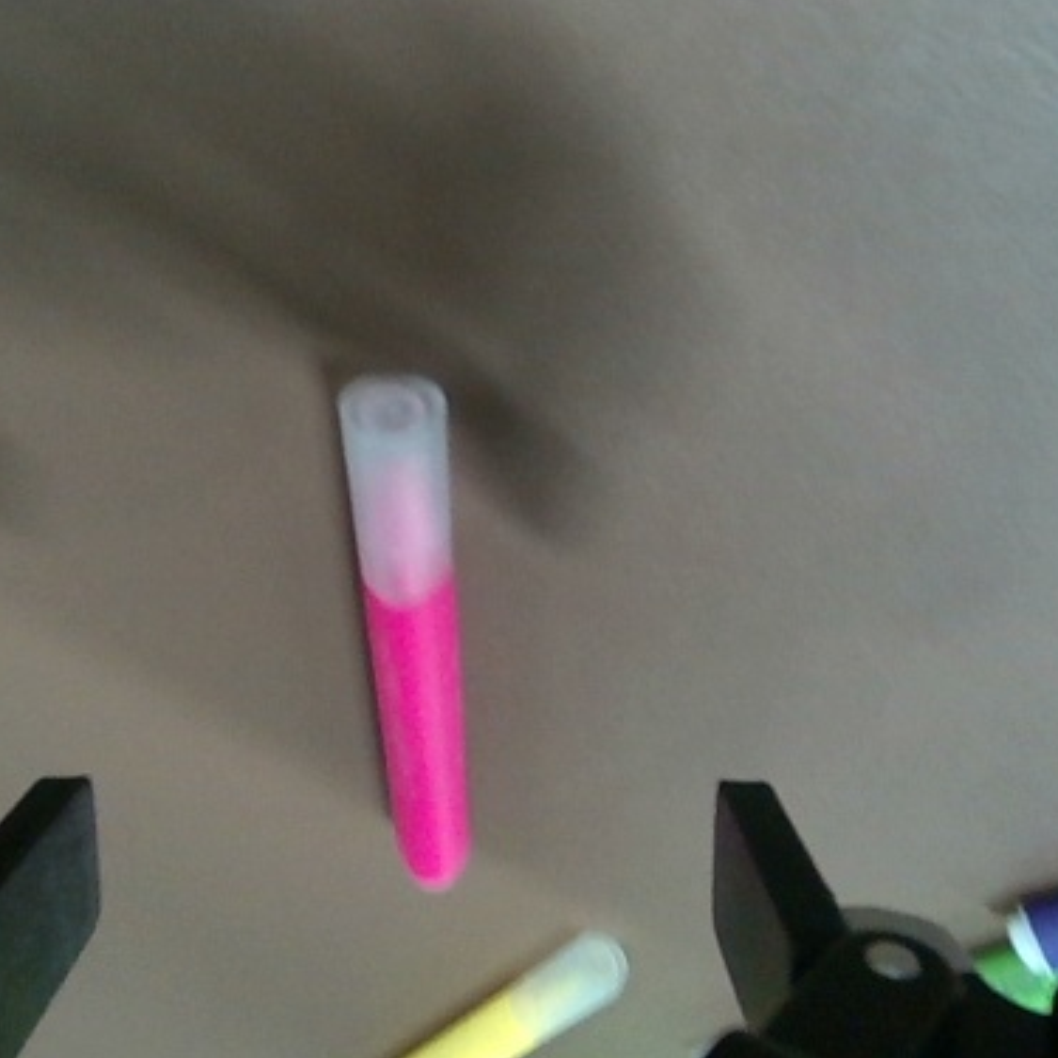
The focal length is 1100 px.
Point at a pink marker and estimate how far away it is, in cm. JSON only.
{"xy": [413, 655], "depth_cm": 19.2}
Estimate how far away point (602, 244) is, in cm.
14.5
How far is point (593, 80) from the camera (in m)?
0.131
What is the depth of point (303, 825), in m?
0.243
